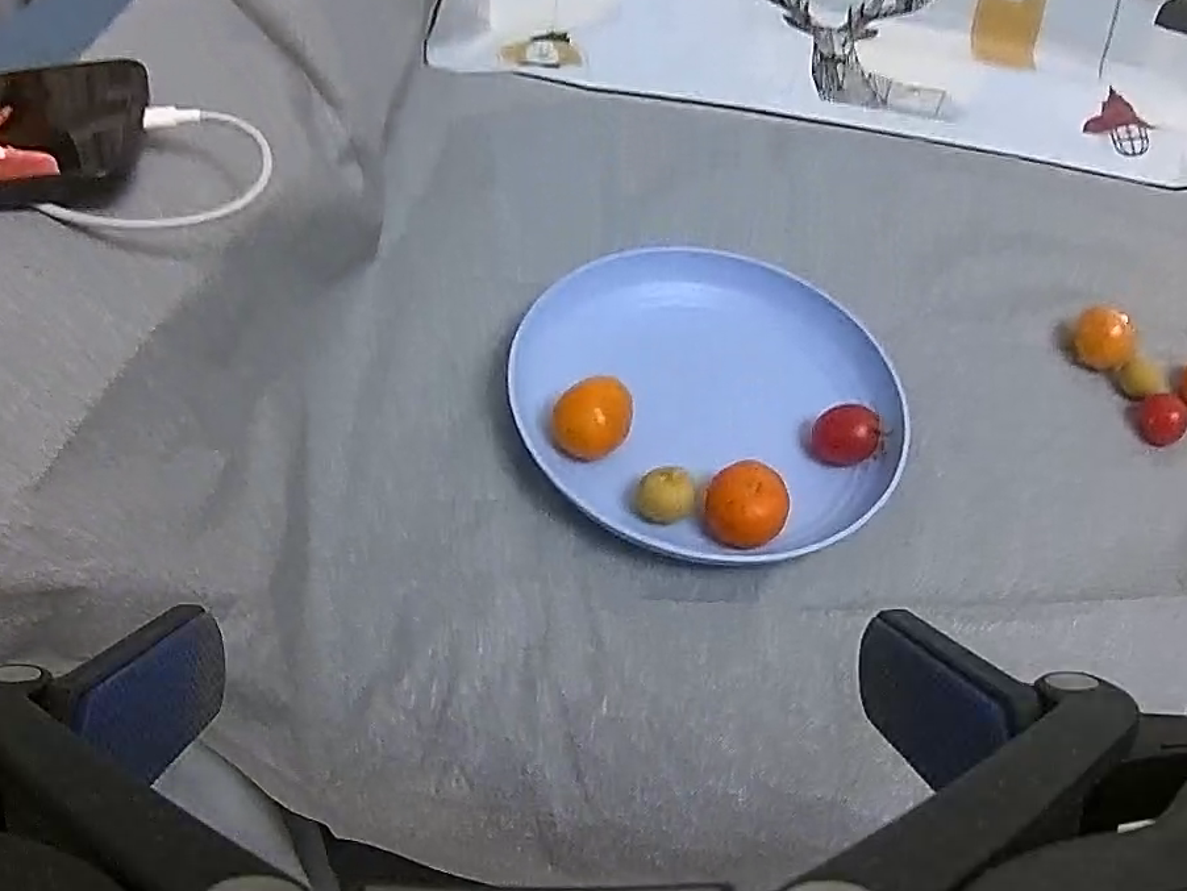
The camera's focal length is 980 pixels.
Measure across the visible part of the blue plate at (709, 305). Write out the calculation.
Real span ≈ 18.9 cm
Opposite edges: (513, 336), (900, 477)
Span in the image = √((900 − 513)² + (477 − 336)²) = 412 px
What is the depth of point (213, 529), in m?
0.321
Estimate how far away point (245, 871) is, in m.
0.061
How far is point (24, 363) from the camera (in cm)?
27.4
